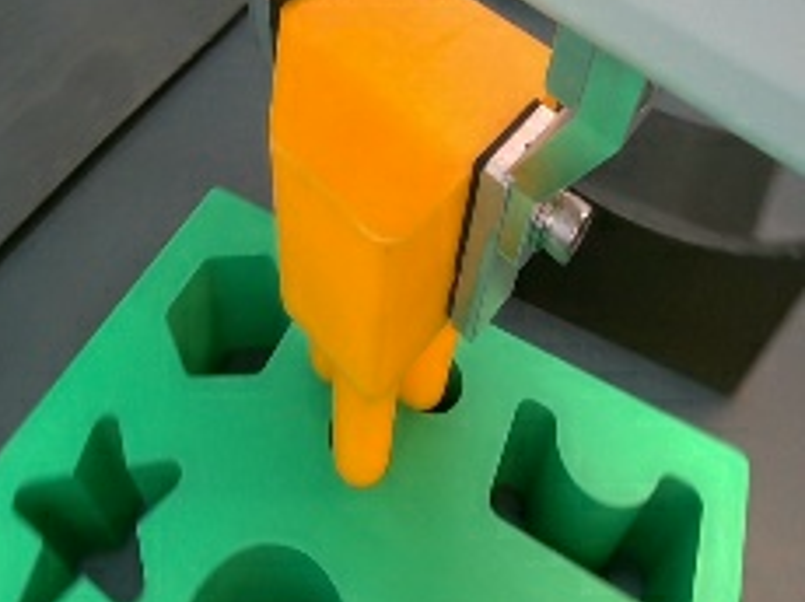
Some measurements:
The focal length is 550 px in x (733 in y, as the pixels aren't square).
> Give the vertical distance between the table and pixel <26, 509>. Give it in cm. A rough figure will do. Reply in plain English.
It's 4 cm up.
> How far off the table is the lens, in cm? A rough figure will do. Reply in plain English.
The camera is at 22 cm.
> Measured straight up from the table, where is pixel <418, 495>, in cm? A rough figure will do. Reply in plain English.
Its height is 5 cm.
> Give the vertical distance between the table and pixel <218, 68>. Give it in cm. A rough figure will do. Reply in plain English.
Its height is 0 cm.
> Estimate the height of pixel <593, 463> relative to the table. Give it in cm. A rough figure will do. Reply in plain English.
It's 5 cm up.
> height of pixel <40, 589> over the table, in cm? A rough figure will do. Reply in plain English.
Its height is 4 cm.
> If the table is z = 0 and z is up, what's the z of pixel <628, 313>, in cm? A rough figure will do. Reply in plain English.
Its height is 2 cm.
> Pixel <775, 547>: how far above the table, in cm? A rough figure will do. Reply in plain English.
Its height is 0 cm.
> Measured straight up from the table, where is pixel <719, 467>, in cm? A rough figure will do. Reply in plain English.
Its height is 5 cm.
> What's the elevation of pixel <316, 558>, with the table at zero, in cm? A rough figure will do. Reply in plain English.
It's 5 cm up.
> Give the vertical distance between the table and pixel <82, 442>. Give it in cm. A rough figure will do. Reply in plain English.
Its height is 5 cm.
